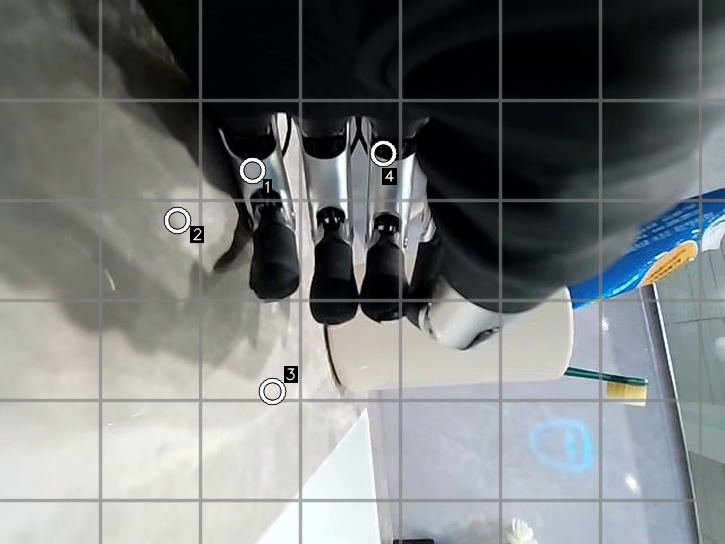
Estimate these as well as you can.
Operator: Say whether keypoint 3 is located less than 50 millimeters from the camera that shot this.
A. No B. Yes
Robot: A. No
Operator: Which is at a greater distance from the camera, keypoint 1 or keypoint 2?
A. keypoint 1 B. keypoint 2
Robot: A. keypoint 1
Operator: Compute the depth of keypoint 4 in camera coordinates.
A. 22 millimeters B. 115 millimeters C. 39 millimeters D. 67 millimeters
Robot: B. 115 millimeters
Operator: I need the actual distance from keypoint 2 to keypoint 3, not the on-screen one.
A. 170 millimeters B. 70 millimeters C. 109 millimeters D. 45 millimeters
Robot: B. 70 millimeters
